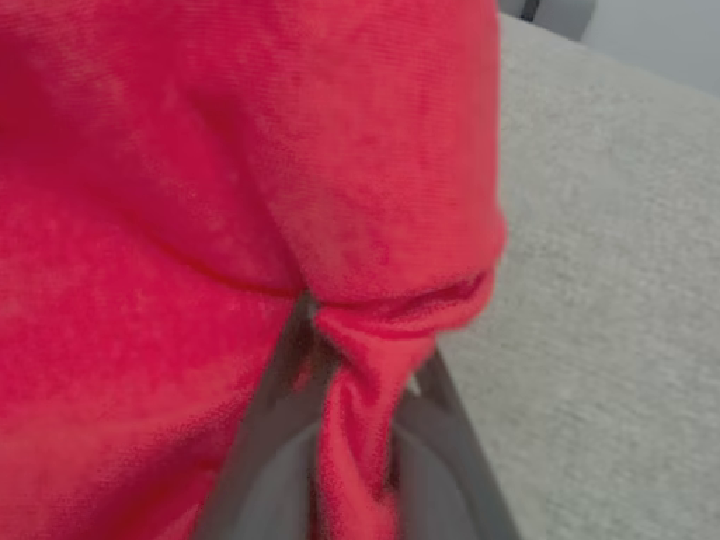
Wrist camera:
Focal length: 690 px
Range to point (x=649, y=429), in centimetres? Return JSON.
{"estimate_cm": 13.8}
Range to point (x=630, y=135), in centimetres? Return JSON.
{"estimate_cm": 20.5}
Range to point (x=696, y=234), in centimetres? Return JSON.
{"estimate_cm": 17.8}
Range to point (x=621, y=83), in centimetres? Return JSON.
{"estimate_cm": 22.6}
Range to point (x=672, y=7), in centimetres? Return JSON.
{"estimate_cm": 48.2}
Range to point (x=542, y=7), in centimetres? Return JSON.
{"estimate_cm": 51.4}
